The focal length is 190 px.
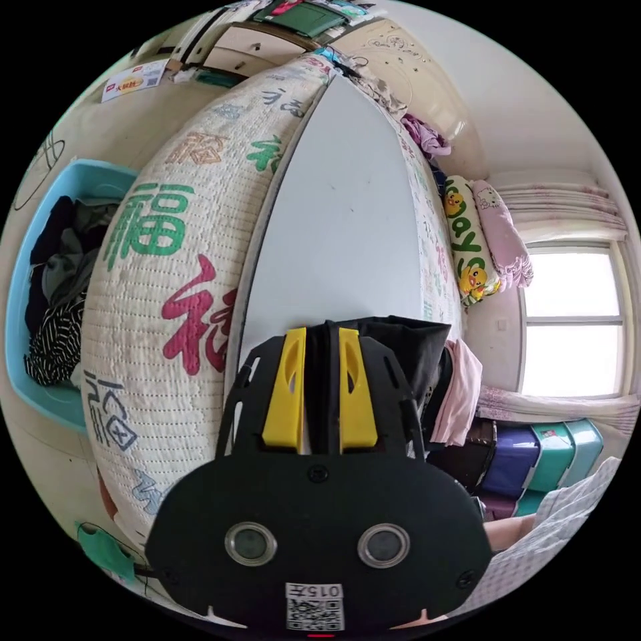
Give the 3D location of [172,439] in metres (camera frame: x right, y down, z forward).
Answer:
(-0.153, 0.115, 0.133)

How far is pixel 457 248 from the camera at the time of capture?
112.0 centimetres

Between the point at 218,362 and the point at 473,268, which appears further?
the point at 473,268

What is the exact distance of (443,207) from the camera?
1.17 meters

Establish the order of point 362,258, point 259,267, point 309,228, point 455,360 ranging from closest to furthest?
point 259,267 → point 309,228 → point 362,258 → point 455,360

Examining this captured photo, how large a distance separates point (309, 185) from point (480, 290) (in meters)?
1.47

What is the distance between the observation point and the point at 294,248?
227mm

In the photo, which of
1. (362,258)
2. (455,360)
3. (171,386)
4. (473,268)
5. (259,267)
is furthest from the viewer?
(473,268)

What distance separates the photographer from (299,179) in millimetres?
234

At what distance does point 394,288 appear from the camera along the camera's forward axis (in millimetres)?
403

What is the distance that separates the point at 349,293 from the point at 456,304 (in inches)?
47.84

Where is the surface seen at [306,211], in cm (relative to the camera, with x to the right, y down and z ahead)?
(-2.2, -16.7, 24.2)

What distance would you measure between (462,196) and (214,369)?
1.85 m

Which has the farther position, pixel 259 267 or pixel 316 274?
pixel 316 274

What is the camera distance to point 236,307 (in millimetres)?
191

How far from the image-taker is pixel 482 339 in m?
1.41

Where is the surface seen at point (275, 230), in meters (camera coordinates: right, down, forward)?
(-0.058, -0.118, 0.209)

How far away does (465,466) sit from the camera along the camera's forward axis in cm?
82.2

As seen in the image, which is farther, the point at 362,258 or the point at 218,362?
the point at 362,258

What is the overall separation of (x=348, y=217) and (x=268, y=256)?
19.0 cm

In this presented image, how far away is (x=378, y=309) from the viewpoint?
1.148ft

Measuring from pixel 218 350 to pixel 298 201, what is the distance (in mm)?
224

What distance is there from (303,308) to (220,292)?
0.10m
